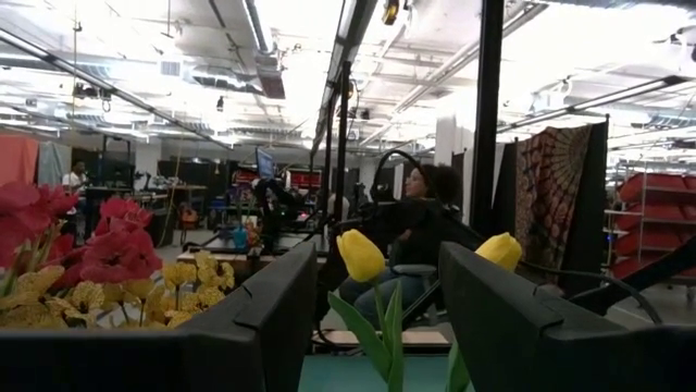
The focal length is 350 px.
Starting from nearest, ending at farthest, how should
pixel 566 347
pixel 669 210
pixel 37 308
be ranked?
pixel 566 347
pixel 37 308
pixel 669 210

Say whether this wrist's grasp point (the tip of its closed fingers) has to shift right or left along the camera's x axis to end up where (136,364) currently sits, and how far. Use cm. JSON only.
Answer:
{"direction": "left", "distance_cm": 3.1}

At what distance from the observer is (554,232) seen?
2.642 m

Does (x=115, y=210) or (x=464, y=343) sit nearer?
(x=464, y=343)

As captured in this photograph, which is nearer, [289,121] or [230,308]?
[230,308]

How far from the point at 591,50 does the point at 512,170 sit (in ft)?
5.365

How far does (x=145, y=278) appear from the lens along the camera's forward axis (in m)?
0.259

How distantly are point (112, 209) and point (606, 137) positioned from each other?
9.735 ft

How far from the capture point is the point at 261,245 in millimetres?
1852

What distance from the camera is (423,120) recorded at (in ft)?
17.289

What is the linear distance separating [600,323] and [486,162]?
2.393ft

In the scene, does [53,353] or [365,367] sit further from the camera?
[365,367]

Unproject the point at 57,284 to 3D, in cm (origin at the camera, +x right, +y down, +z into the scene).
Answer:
(-19.0, 5.6, 22.6)

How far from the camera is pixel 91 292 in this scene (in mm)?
225

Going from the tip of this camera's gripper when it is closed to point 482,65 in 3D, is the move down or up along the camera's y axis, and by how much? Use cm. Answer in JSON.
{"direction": "up", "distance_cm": 29.8}

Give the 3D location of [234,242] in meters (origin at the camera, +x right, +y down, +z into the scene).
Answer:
(-0.638, 0.240, 1.938)

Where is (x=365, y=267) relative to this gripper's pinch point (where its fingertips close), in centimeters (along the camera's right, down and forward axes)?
(0.3, 3.7, 18.0)

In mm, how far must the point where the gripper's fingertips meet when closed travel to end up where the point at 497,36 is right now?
771

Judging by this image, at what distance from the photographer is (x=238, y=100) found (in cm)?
544.1

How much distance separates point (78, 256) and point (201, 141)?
18.941 feet

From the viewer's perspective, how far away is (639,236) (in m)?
4.253

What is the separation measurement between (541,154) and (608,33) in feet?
5.008

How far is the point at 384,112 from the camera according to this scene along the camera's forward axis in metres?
5.386

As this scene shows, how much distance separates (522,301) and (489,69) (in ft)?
2.519

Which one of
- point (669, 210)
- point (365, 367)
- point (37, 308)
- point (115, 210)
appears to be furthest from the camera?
point (669, 210)

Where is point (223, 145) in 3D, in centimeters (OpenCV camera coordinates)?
(-199.4, -83.8, 552.7)

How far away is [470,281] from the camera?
3.30 inches
